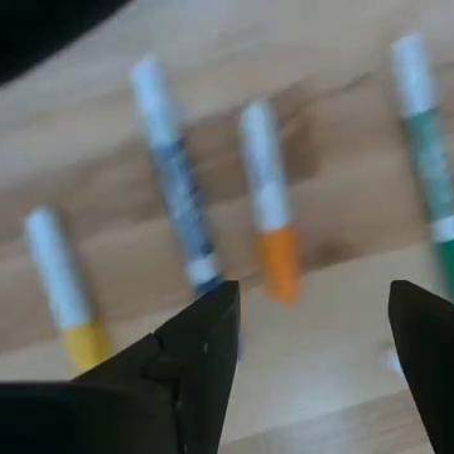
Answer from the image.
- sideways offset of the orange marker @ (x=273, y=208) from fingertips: 0.5 inches to the left
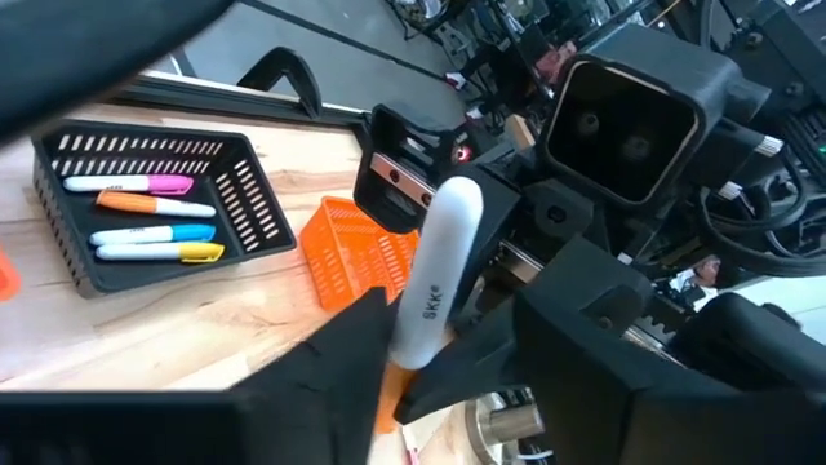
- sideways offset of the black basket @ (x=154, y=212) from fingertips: 8.3 inches to the left
